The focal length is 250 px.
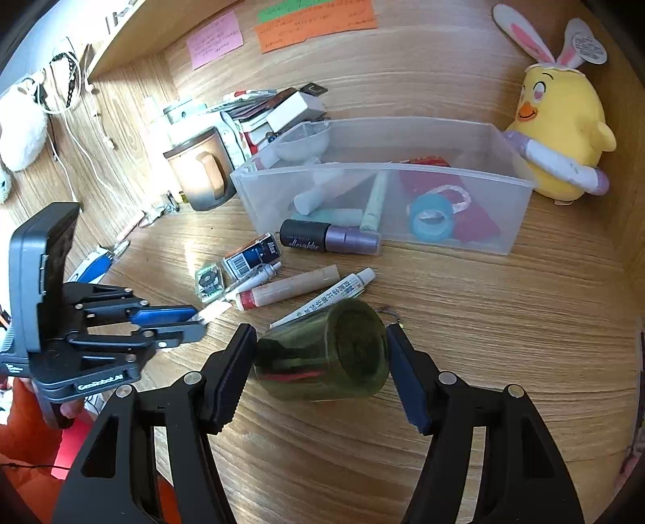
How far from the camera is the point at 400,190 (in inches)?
6.62

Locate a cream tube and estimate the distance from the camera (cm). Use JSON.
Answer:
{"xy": [290, 287], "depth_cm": 18.5}

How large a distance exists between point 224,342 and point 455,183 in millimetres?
205

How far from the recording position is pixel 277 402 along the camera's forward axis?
0.136 meters

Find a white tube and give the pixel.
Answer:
(335, 296)

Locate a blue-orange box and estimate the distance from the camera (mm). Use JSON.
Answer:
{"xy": [251, 256], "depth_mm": 214}

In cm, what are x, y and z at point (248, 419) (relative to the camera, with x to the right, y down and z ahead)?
(-4.3, 9.5, 13.0)

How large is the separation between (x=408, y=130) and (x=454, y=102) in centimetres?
12.4

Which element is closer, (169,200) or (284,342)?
(284,342)

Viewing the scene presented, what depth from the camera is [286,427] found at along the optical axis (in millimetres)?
123

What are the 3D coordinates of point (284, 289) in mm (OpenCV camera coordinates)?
(-26, 17, 185)

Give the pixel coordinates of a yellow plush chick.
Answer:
(560,133)

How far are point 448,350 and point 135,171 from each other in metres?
0.583

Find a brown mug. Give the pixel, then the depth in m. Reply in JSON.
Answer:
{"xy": [202, 173], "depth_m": 0.302}

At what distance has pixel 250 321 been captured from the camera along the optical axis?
0.608 ft

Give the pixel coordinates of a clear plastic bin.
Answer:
(387, 177)

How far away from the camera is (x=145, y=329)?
143mm

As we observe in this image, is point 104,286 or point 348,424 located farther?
point 104,286

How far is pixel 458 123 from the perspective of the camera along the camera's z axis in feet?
0.736

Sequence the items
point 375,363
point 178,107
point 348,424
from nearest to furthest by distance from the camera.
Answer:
1. point 375,363
2. point 348,424
3. point 178,107

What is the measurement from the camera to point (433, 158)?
0.246 m

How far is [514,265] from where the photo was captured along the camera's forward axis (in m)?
0.159

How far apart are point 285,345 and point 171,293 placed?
0.197 meters
